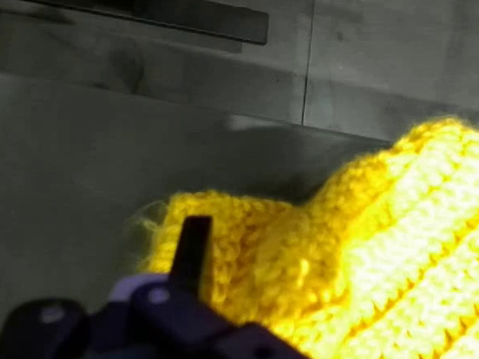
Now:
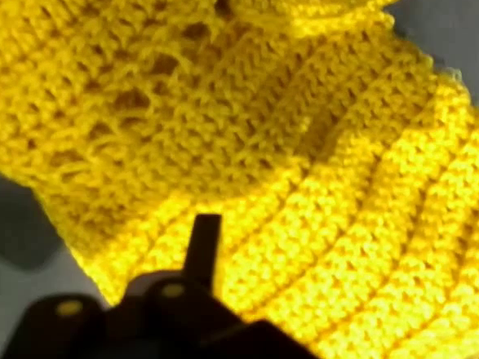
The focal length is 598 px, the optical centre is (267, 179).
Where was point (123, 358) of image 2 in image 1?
on the gripper
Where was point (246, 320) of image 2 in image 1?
on the gripper
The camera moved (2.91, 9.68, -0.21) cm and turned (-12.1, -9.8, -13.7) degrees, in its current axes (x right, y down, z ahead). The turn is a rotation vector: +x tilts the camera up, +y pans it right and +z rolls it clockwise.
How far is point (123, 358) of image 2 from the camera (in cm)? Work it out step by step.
Same point in image 1: it moves with the camera, so can't triangulate
Estimated depth ≈ 9.7 cm
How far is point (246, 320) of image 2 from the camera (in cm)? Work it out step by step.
Same point in image 1: it moves with the camera, so can't triangulate
Estimated depth ≈ 10.2 cm
